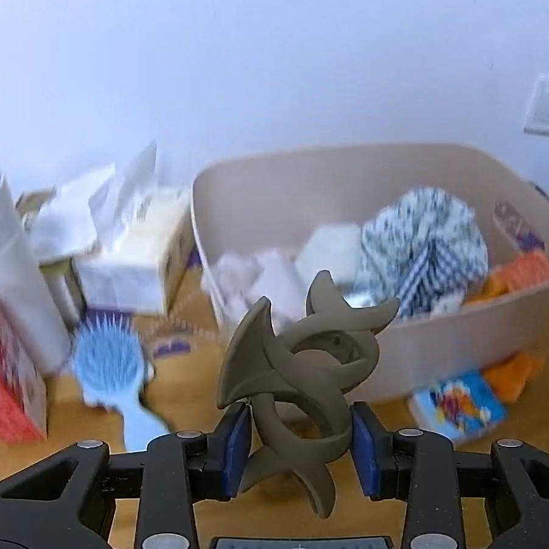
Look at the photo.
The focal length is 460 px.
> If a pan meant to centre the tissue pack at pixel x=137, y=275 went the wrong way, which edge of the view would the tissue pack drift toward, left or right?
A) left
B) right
A) left
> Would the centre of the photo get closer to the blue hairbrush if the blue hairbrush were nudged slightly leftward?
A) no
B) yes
A) no
